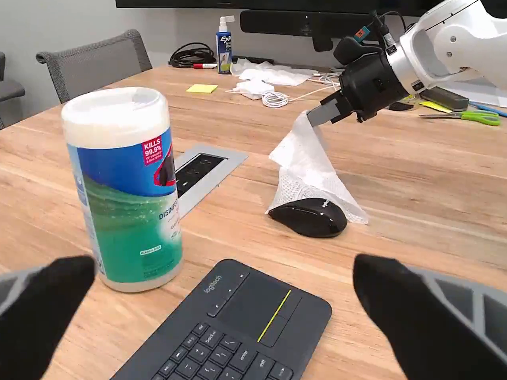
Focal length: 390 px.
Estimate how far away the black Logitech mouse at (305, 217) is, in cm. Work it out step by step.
Actual span ≈ 10.1 cm
Edge pixels: (272, 217), (346, 217)
Apparent span = 346 - 272 = 74 px
Depth = focal length · actual span / apparent span = 390 · 10.1 / 74 = 53.2 cm
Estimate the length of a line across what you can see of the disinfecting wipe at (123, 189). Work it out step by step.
Actual span ≈ 9.9 cm
Edge pixels: (79, 197), (175, 181)
Apparent span = √((175 - 79)² + (197 - 181)²) = 97 px
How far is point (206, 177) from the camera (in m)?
0.669
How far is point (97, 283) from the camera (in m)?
0.449
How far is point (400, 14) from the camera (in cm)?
107.0
